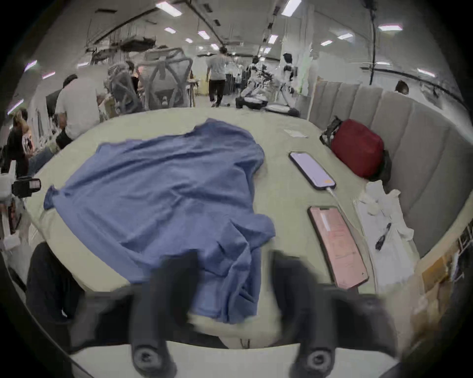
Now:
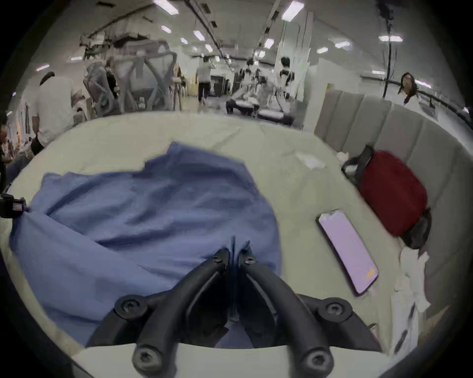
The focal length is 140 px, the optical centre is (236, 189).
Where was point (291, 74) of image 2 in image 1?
[294, 70]
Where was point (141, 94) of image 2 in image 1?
[163, 93]
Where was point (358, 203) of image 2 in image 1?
[328, 155]
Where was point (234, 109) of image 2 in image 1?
[244, 106]
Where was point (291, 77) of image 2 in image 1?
[294, 72]
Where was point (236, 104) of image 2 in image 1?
[245, 101]
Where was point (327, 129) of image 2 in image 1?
[316, 115]
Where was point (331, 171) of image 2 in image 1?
[311, 139]
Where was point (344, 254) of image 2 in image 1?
[305, 167]
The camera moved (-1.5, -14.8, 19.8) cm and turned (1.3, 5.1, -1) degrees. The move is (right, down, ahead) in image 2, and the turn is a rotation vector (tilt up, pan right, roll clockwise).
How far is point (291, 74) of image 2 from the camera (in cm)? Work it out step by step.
In image 1: (294, 70)
Lens distortion: too large to triangulate
Depth ≈ 184.5 cm
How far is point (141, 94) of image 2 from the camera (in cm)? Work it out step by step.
In image 1: (163, 93)
Lens distortion: too large to triangulate
Depth ≈ 74.8 cm
